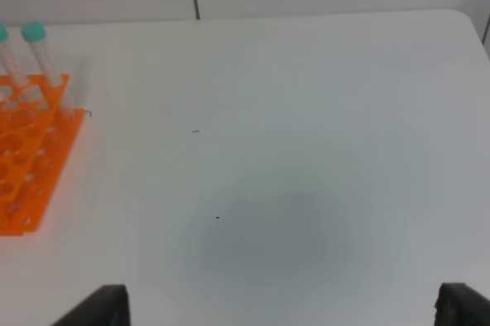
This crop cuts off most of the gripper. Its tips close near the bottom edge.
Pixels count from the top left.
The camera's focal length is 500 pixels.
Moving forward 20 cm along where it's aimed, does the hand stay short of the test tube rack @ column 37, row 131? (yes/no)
yes
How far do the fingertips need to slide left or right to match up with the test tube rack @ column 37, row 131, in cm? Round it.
left: 22 cm
